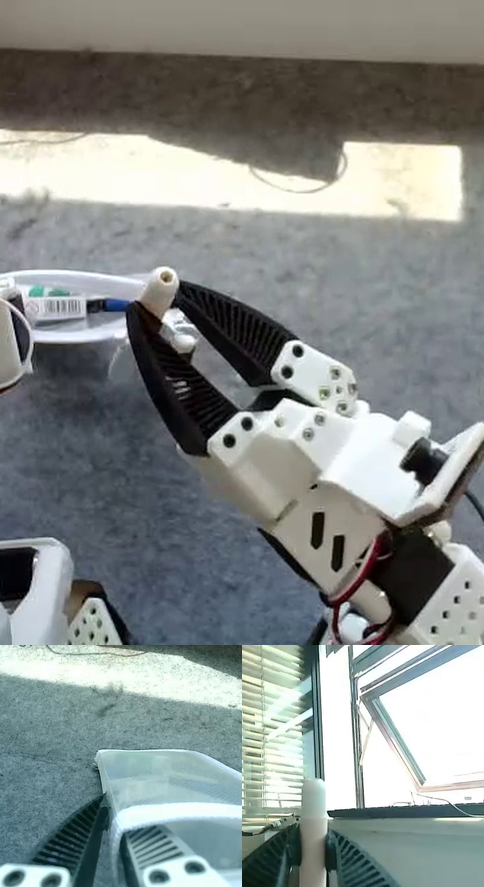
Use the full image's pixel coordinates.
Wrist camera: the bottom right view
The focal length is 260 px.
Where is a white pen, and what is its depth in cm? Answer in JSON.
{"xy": [313, 806], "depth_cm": 12.4}
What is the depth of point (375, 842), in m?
0.684
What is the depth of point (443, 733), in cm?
81.2
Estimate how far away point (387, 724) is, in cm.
94.5
